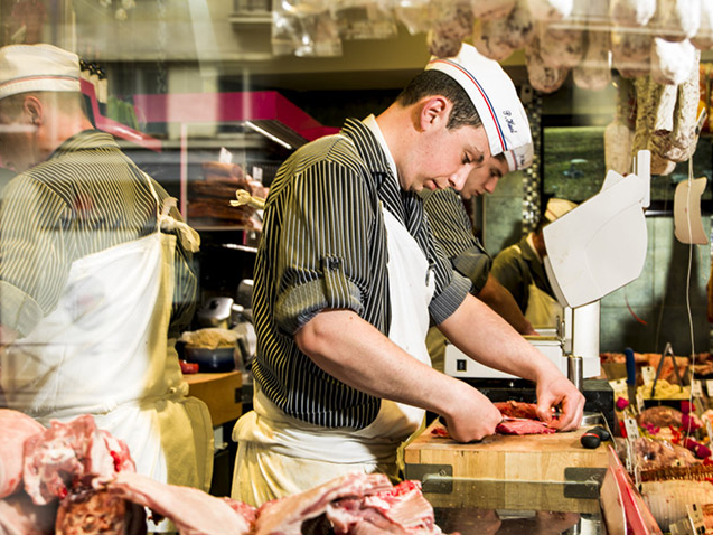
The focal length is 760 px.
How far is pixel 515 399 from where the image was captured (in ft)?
8.58

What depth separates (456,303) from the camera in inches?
96.7

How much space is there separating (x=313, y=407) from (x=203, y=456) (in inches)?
30.4

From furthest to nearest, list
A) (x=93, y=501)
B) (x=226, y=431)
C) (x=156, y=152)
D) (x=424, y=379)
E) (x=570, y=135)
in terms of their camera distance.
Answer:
(x=570, y=135)
(x=226, y=431)
(x=156, y=152)
(x=424, y=379)
(x=93, y=501)

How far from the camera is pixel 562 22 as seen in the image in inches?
66.6

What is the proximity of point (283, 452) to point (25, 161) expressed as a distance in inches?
36.7

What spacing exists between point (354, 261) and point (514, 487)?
0.62 metres

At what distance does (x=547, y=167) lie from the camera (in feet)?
19.4

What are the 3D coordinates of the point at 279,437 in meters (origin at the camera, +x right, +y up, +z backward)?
(-0.20, -0.44, -1.97)

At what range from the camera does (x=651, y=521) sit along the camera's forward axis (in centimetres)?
197

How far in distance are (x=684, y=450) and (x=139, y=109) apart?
2.80 m

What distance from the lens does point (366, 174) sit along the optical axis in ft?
6.15

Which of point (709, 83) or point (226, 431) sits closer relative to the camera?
point (226, 431)

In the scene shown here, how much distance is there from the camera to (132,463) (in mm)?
1226

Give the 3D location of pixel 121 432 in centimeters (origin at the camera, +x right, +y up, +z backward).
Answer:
(-62, -43, -202)

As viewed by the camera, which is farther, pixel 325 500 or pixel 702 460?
pixel 702 460

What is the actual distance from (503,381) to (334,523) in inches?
65.1

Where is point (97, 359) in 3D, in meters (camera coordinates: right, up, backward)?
(-0.63, -0.23, -1.89)

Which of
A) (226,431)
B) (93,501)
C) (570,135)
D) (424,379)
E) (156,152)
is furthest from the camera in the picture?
(570,135)

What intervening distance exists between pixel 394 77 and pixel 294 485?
1.07 meters

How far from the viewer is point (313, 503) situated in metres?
1.14

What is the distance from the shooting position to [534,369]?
2400 mm

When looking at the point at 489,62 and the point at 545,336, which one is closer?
the point at 489,62
